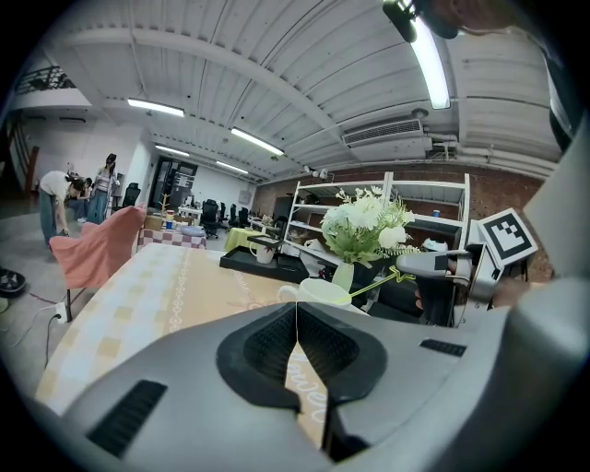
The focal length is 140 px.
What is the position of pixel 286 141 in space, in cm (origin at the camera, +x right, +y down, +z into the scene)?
(-20.7, -226.5, 296.1)

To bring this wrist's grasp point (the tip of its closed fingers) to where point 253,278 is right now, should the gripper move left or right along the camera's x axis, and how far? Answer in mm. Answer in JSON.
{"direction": "left", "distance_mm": 136}

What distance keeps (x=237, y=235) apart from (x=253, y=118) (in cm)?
240.4

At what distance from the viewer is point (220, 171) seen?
4720 millimetres

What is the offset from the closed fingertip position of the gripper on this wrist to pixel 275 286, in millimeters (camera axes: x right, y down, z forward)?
(-67, 98, 291)

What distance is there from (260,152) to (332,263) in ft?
12.012

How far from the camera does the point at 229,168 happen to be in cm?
459.8

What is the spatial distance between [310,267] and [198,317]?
2.315m

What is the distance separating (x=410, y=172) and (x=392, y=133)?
2.596 feet

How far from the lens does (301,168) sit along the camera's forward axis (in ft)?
13.832

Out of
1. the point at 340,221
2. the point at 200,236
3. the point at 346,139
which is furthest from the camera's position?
the point at 346,139

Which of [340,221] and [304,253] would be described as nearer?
[340,221]

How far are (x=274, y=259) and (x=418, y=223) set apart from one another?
1.947 m

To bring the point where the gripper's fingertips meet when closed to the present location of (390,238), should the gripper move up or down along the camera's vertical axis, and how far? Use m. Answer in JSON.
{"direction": "up", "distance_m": 0.049}

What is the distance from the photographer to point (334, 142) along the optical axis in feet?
8.387

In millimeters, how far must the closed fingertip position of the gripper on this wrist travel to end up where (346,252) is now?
261

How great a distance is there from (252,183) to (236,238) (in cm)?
399.8

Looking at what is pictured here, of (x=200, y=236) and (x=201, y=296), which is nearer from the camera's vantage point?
(x=201, y=296)

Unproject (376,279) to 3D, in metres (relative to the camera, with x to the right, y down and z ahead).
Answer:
(0.898, 0.484, 1.370)

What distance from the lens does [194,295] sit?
24.4 cm

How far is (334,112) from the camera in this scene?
176.5cm

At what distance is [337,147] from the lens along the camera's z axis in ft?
8.823

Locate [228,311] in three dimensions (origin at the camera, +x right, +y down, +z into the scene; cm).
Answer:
(-13.0, 14.7, 23.8)

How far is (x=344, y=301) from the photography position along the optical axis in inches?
9.09

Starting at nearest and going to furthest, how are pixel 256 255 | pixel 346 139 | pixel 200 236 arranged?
pixel 256 255 < pixel 200 236 < pixel 346 139

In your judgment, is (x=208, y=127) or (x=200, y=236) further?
(x=208, y=127)

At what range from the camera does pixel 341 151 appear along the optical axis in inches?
110.30
